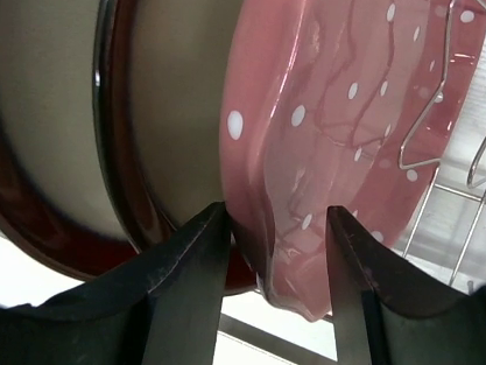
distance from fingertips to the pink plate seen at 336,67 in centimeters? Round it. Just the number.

5

